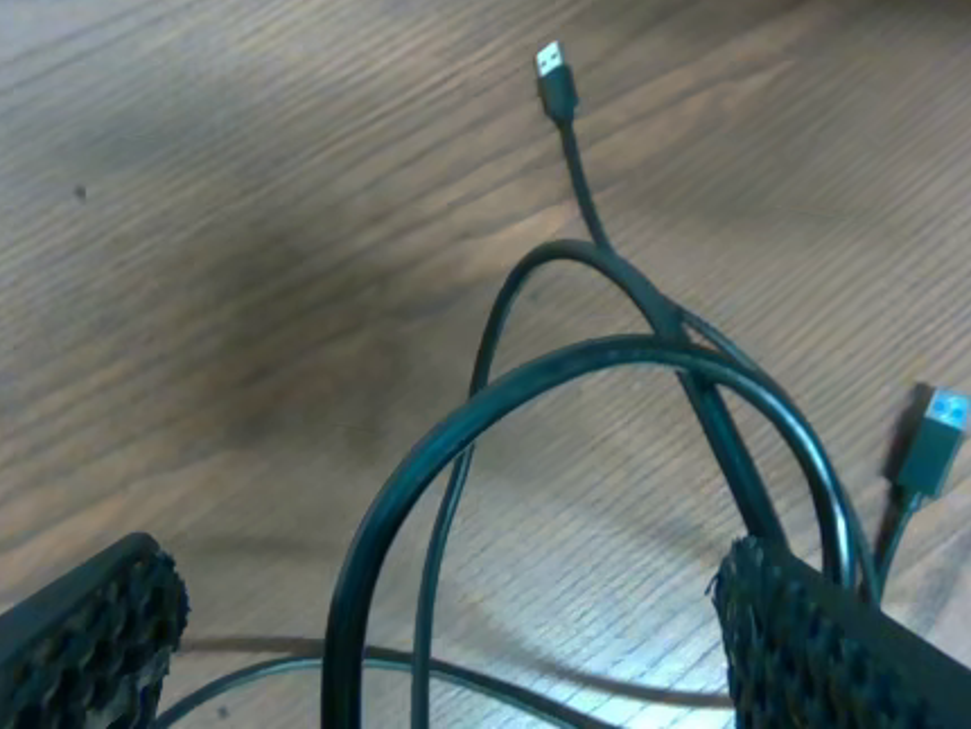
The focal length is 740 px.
Should the hand be moved left or right to match up with the USB plug at (x=558, y=73)? right
Give me the fingertip distance to the blue-tipped plug at (x=935, y=436). I need it in centimetres. 24.4 cm
How deep is the USB plug at (x=558, y=73) relative to the fingertips, in the gripper's pointing direction? I need it in centimetres. 25.8 cm
How much up-down offset separates the USB plug at (x=558, y=73) from the TCP's approach line in the tool frame? I need it in centimetres. up: 3.0 cm
